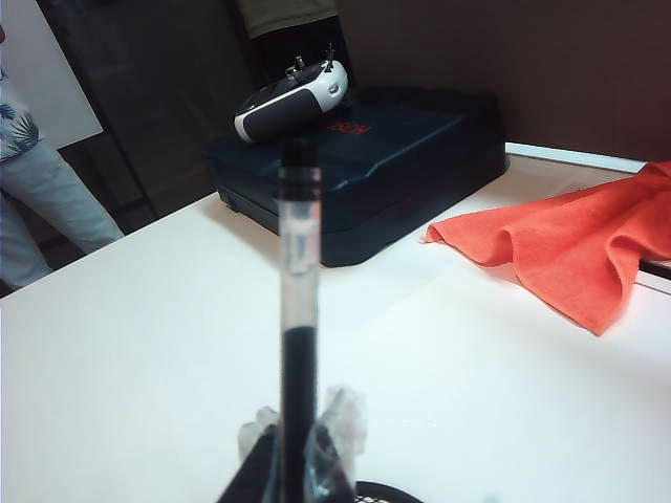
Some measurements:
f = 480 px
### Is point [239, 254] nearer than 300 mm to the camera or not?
No

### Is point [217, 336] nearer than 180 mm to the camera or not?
No

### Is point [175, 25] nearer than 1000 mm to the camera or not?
No

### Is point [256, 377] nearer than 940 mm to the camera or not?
Yes

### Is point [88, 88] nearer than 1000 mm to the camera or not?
No

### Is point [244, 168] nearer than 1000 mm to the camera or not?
Yes

